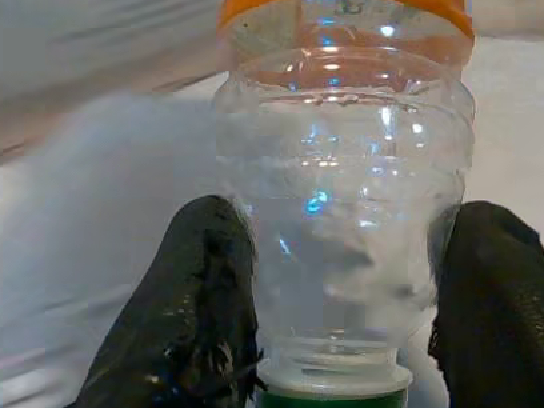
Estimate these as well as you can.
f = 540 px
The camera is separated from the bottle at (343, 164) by 9 cm.
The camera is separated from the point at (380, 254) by 9 cm.
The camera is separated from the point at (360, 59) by 8 cm.
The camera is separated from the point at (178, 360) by 6 cm.
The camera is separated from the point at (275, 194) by 9 cm.
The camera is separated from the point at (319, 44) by 9 cm.
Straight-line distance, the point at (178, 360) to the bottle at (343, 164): 4 cm.
